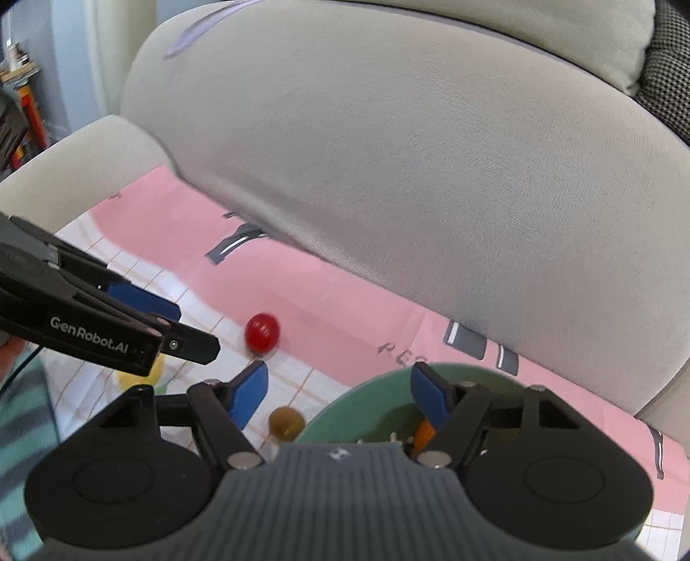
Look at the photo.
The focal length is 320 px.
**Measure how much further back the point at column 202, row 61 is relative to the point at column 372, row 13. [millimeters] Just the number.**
79

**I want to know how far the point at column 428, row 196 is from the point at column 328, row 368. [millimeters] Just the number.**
178

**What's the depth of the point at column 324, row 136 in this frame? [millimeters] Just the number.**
302

